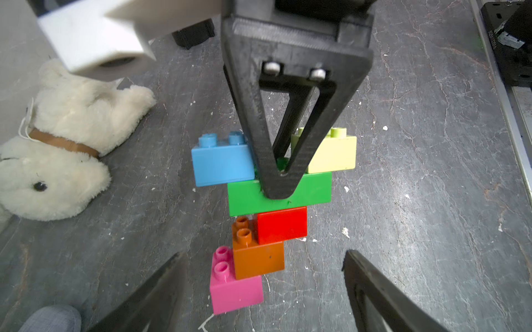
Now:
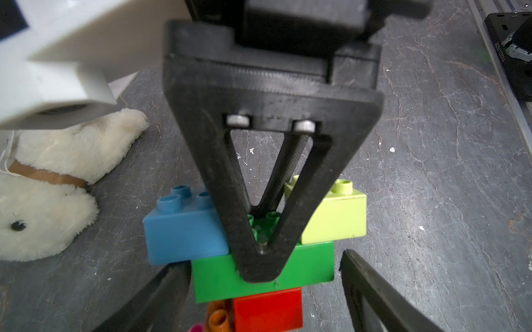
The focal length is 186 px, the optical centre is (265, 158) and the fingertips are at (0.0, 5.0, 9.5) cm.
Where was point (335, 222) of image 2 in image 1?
[332, 157]
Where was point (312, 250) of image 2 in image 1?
[315, 178]
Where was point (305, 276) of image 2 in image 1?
[310, 199]
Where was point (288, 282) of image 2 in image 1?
[298, 202]
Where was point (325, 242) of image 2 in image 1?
[324, 172]
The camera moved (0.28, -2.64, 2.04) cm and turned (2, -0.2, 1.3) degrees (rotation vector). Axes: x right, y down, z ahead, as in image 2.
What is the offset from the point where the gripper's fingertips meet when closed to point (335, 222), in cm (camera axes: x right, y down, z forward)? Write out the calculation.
Match in image 1: (332, 157)
Lens distortion: small
Corrected for the turn = (332, 157) rotated by (-2, 0.2, -1.3) degrees = (333, 162)
Parallax in y = 162 - 222 = -60 px
Pixels from centre = 162 - 158 = 4 px
Depth = (focal length × move down - pixels from centre × move ahead) / parallax = (186 × (-2.64) - 4 × 2.04) / (-60) = (-491.04 - 8.16) / (-60) = -499.2 / (-60) = 8.3 cm
Right of the camera ≈ 3.2 cm
Down from the camera ≈ 2.7 cm
Offset = (right, down, depth) - fingertips = (3.2, 2.7, 8.3) - (0.0, 5.0, 9.5) = (3.2, -2.3, -1.2) cm
Between the fingers? no
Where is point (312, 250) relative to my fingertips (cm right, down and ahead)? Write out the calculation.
Match in image 1: (315, 178)
Lens distortion: small
Corrected for the turn = (315, 178) rotated by (-2, 0.2, -1.3) degrees = (316, 183)
Parallax in y = 183 - 250 = -67 px
Pixels from centre = 183 - 158 = 25 px
Depth = (focal length × move down - pixels from centre × move ahead) / parallax = (186 × (-2.64) - 25 × 2.04) / (-67) = (-491.04 - 51) / (-67) = -542.04 / (-67) = 8.1 cm
Right of the camera ≈ 2.1 cm
Down from the camera ≈ 3.7 cm
Offset = (right, down, depth) - fingertips = (2.1, 3.7, 8.1) - (0.0, 5.0, 9.5) = (2.1, -1.3, -1.4) cm
Between the fingers? no
